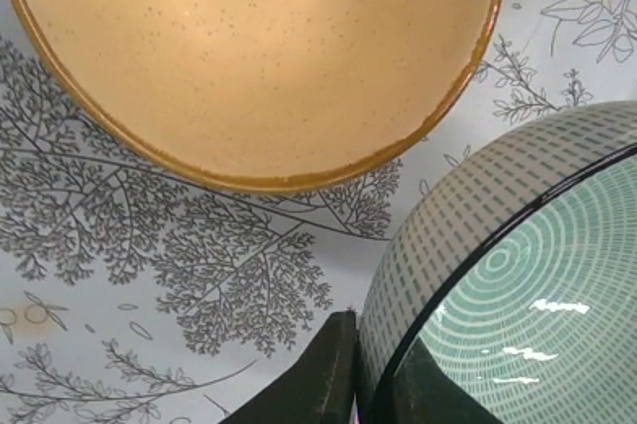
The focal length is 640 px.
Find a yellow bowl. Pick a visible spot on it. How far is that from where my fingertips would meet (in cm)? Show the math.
Where the fingertips would meet: at (371, 333), depth ≈ 14.9 cm
Yellow bowl: at (268, 23), depth ≈ 19.1 cm
Forward = object depth − fingertip depth = 19.1 − 14.9 = 4.2 cm
Right of the fingertips ≈ -3.1 cm
Down from the fingertips ≈ -8.8 cm
Total distance = √(forward² + right² + down²) = √(4.2² + (-3.1)² + (-8.8)²) = 10.2 cm
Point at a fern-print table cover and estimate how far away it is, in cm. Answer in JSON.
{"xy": [67, 291], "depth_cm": 20.8}
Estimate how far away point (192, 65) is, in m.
0.18
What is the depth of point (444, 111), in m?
0.16
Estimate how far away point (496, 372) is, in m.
0.18
